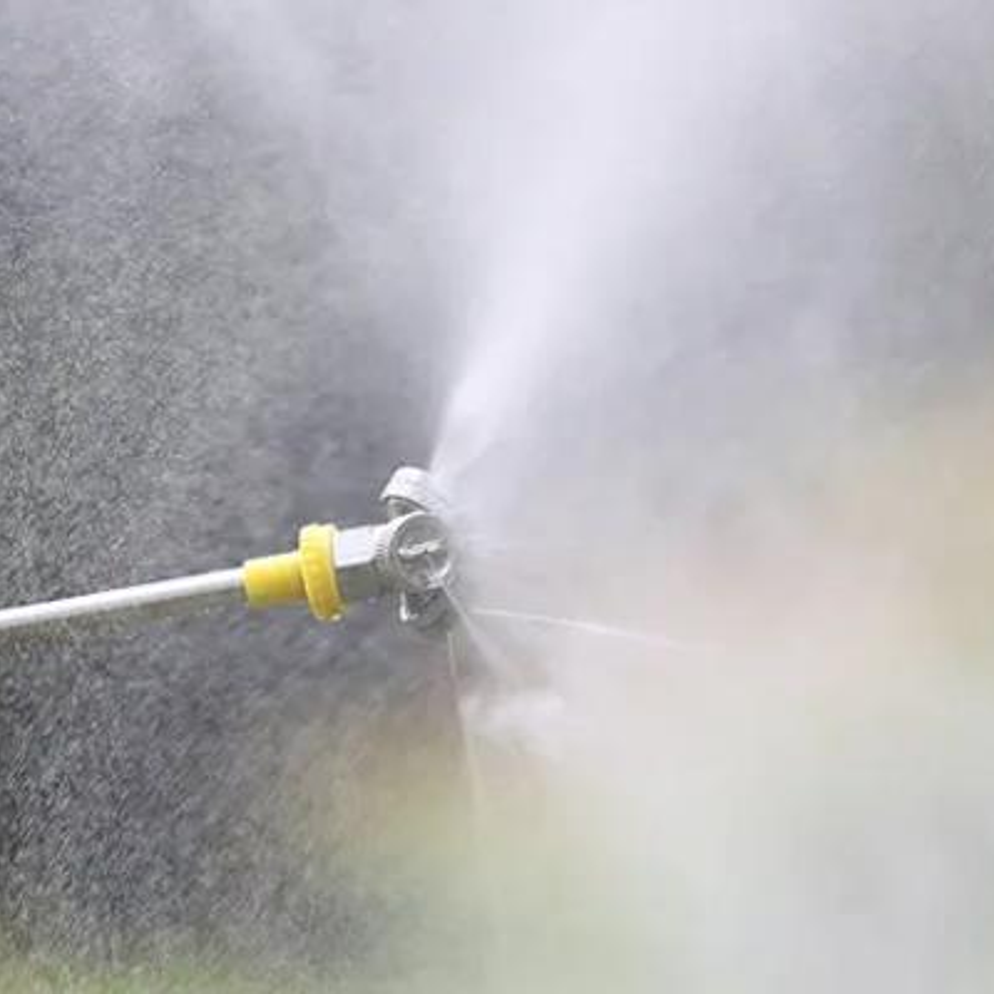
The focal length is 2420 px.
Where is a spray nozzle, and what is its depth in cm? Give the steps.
Location: (369, 560)
Endpoints: (247, 592), (448, 538)
Span in pixels = √((448 − 247)² + (592 − 538)²) = 208 px
Real span ≈ 8.0 cm
Distance from the camera = focal length × real span / span in pixels = 2420 × 8.0 / 208 = 93.1 cm
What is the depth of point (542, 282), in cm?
108.5
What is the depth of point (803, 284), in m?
1.07
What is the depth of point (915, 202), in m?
1.07
